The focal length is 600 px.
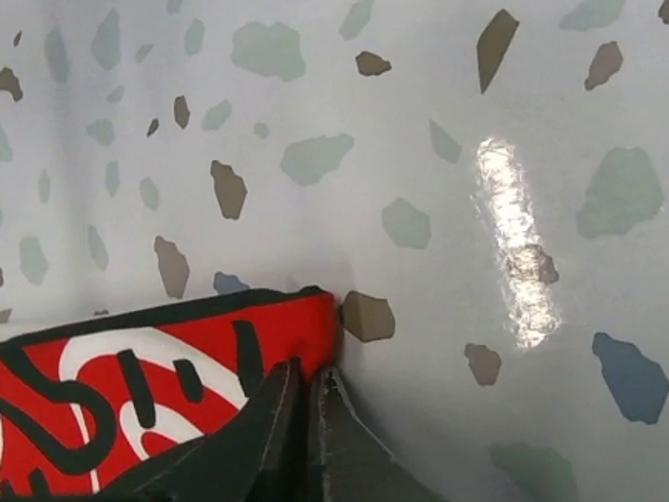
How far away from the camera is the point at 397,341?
0.144 meters

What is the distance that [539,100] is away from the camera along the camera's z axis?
0.132 meters

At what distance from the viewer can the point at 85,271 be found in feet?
0.664

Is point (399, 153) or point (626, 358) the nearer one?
point (626, 358)

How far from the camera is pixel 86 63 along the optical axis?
210mm

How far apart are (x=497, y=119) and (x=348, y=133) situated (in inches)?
1.51

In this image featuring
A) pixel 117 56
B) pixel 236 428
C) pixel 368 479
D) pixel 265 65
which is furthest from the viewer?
pixel 117 56

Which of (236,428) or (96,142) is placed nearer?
(236,428)

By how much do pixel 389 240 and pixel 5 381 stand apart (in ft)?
0.411

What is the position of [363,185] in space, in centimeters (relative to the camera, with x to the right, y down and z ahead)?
(0.7, -1.6, 15.2)

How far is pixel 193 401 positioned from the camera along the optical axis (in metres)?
0.158

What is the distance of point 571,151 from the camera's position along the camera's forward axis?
0.420 feet

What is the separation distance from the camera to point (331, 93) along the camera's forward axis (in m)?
0.159

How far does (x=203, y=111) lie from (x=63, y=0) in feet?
0.277

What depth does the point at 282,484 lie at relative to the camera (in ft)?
0.269

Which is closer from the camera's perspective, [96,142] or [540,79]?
[540,79]

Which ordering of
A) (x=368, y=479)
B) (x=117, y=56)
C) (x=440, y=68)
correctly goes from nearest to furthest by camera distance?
(x=368, y=479), (x=440, y=68), (x=117, y=56)

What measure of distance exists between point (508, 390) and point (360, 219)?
0.054 metres

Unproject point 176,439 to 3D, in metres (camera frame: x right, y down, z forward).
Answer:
(-0.043, 0.051, 0.161)

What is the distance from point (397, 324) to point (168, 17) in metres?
0.122

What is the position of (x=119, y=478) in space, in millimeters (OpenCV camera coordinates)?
(-61, 64, 167)

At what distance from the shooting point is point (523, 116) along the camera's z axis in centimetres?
13.4

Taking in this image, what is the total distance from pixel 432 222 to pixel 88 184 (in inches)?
4.90
